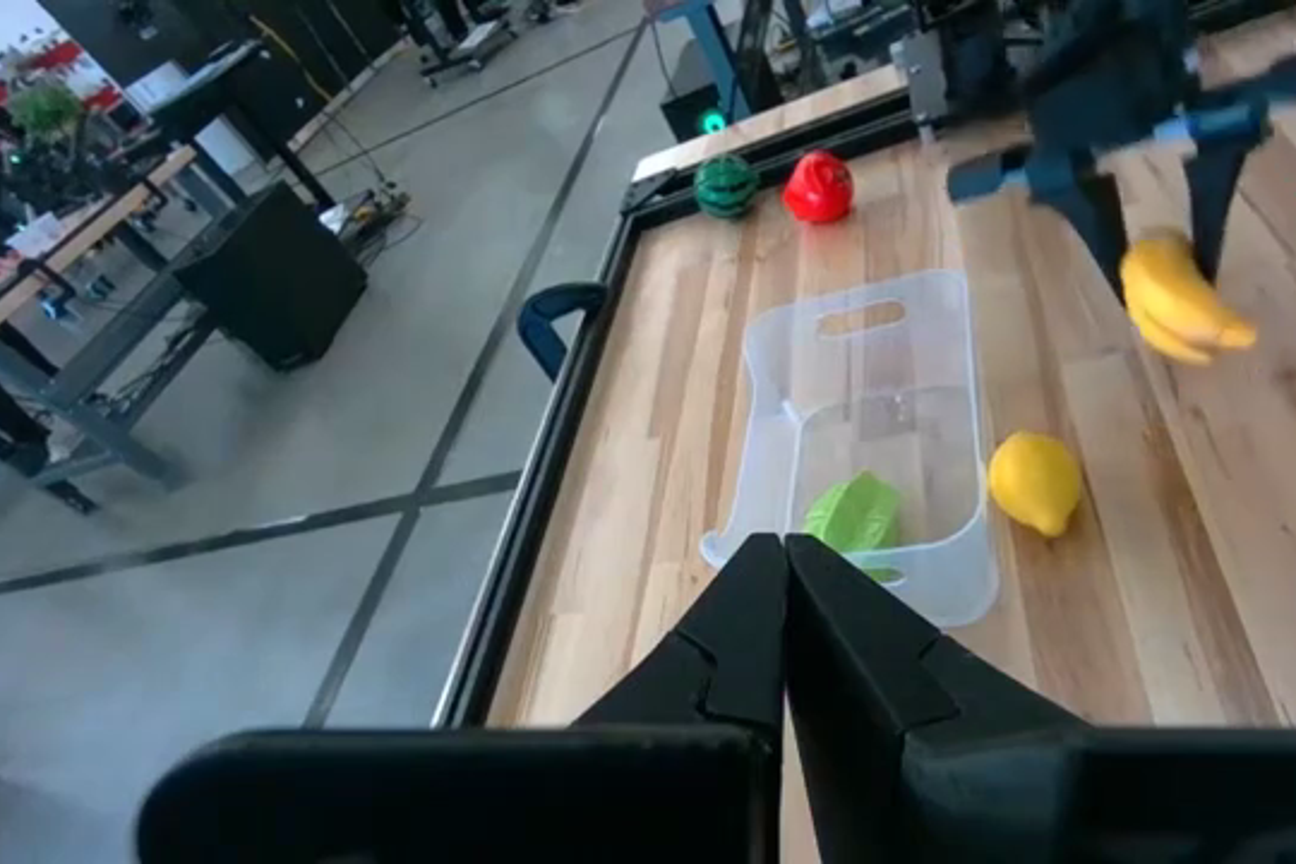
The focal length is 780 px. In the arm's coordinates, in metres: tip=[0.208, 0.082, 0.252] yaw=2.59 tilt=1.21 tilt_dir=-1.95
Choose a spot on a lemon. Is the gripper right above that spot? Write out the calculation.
Lemon: pixel (1035, 469)
Going straight down, the gripper lands: below the image
Gap right in the image: about 0.054 m
Gap up in the image: about 0.213 m
Image right, in the arm's axes = (cos(yaw), sin(yaw)) = (cos(2.59), sin(2.59)) = (-0.852, 0.524)
Image up, in the arm's axes = (-sin(yaw), cos(yaw)) = (-0.524, -0.852)
Move = gap right * image right + gap up * image up = 0.054 * (-0.852, 0.524) + 0.213 * (-0.524, -0.852) = (-0.158, -0.153) m
Goal = tip + move = (0.208, 0.082) + (-0.158, -0.153) = (0.050, -0.071) m
Distance to move = sqrt((-0.158)^2 + (-0.153)^2) = 0.220 m
Lined up (within 0.02 m)? 0.220 >= 0.02, so no
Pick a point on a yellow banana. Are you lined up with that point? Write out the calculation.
Yellow banana: pixel (1184, 320)
Going straight down, the gripper lands: below the image
Gap right in the image: about 0.129 m
Gap up in the image: about 0.216 m
Image right, in the arm's axes = (cos(yaw), sin(yaw)) = (cos(2.59), sin(2.59)) = (-0.852, 0.524)
Image up, in the arm's axes = (-sin(yaw), cos(yaw)) = (-0.524, -0.852)
Move = gap right * image right + gap up * image up = 0.129 * (-0.852, 0.524) + 0.216 * (-0.524, -0.852) = (-0.223, -0.116) m
Goal = tip + move = (0.208, 0.082) + (-0.223, -0.116) = (-0.015, -0.034) m
Distance to move = sqrt((-0.223)^2 + (-0.116)^2) = 0.251 m
Lined up (within 0.02 m)? 0.251 >= 0.02, so no
